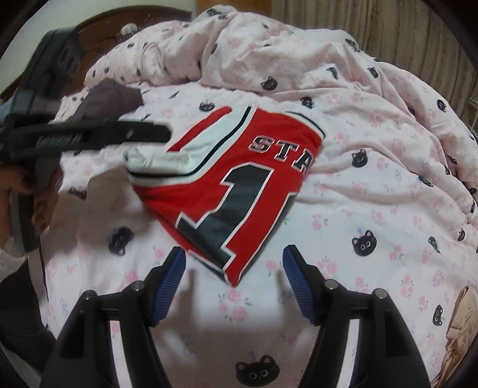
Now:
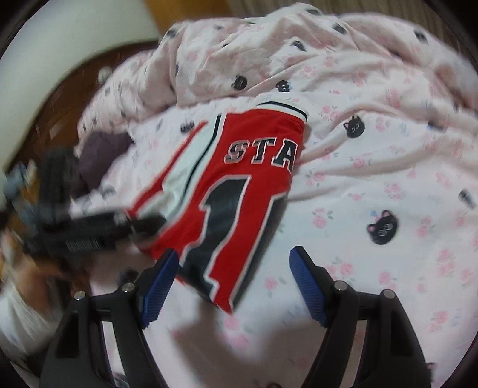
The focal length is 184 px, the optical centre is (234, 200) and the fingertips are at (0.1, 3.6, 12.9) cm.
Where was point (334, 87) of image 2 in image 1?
[351, 119]
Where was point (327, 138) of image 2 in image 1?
[335, 160]
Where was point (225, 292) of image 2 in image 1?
[236, 265]
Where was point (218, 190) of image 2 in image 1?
[238, 172]
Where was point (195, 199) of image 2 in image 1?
[215, 172]
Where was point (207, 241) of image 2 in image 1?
[222, 213]
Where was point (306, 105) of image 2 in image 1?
[325, 126]
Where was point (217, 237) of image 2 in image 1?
[233, 212]
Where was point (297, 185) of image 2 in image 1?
[305, 190]
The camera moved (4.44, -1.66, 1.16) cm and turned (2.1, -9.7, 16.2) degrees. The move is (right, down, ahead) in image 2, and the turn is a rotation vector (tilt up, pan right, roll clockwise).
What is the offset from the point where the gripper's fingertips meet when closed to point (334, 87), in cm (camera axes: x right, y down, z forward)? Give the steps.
In image 1: (351, 119)
Lens distortion: significant, but it mostly cancels in the depth
With the camera's turn undone = (351, 119) rotated by (-2.1, 9.7, -16.2) degrees = (366, 81)
Disparity in x = 366 − 334 = 32 px
Pixels from centre = 366 − 234 = 132 px
Depth = (focal length × move right − pixels from centre × move ahead) ÷ disparity = (184 × 4.44 − 132 × 1.16) ÷ 32 = (816.96 − 153.12) ÷ 32 = 663.84 ÷ 32 = 20.7 cm
Right of the camera ≈ 15.0 cm
Down from the camera ≈ -17.0 cm
Offset = (right, down, depth) − fingertips = (15.0, -17.0, 20.7) − (0.1, 3.6, 12.9) = (14.9, -20.6, 7.8) cm
Between the fingers? no
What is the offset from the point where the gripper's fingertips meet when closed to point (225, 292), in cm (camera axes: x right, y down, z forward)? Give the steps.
In image 1: (236, 265)
Lens distortion: small
With the camera's turn undone = (236, 265) rotated by (-2.1, 9.7, -16.2) degrees = (287, 267)
Disparity in x = 287 − 225 = 62 px
Pixels from centre = 287 − 234 = 53 px
Depth = (focal length × move right − pixels from centre × move ahead) ÷ disparity = (184 × 4.44 − 53 × 1.16) ÷ 62 = (816.96 − 61.48) ÷ 62 = 755.48 ÷ 62 = 12.2 cm
Right of the camera ≈ -0.7 cm
Down from the camera ≈ 6.8 cm
Offset = (right, down, depth) − fingertips = (-0.7, 6.8, 12.2) − (0.1, 3.6, 12.9) = (-0.8, 3.2, -0.7) cm
Between the fingers? no
